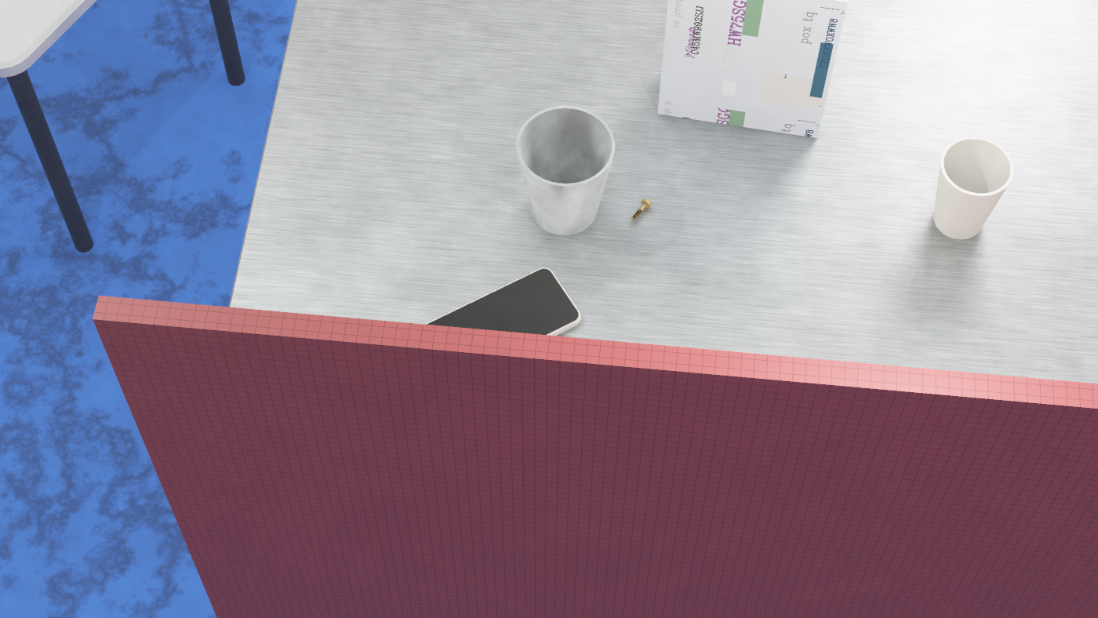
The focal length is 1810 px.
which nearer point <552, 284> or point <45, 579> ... Point <552, 284>.
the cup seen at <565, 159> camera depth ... 173 cm.
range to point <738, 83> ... 173 cm.
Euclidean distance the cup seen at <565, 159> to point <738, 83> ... 18 cm.
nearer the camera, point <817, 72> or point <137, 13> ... Point <817, 72>.
